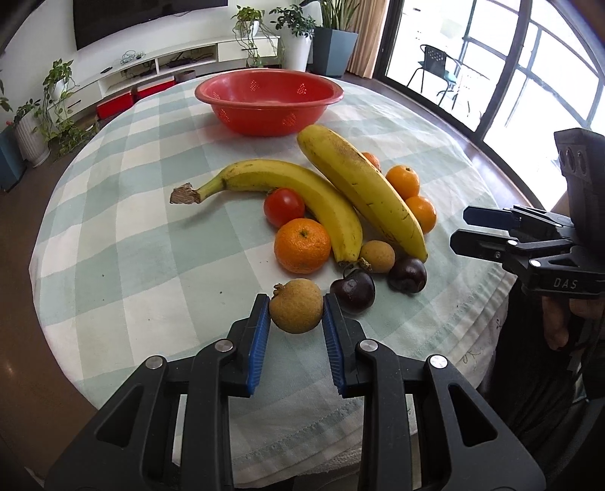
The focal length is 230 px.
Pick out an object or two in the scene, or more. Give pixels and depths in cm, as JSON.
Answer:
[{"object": "small tan longan", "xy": [296, 310], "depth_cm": 10.9}, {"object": "tomato", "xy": [284, 206], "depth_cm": 17.7}, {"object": "red colander bowl", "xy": [269, 98], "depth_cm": 33.1}]

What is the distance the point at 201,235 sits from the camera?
18.0 centimetres

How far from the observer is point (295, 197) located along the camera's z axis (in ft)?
0.592

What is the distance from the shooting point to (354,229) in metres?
0.170

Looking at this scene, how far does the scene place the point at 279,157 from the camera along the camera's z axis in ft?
0.811

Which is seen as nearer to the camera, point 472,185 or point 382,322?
point 382,322

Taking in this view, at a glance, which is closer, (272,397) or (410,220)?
(272,397)

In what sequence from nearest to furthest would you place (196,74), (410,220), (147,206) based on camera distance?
(410,220) → (147,206) → (196,74)

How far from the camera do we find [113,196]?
195mm

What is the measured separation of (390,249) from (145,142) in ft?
1.064

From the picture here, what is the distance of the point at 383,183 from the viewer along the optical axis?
0.534 ft

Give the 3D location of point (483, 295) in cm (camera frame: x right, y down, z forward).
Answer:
(17.5, 4.9, 16.2)

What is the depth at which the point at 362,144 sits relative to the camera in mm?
281

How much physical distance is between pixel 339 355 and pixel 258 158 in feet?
0.730

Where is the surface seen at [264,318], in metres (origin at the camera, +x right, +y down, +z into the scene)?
(-0.013, 0.033, 0.098)

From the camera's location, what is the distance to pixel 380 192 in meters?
0.162

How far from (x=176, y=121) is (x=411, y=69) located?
283.4 cm

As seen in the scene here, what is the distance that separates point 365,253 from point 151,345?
16.6cm
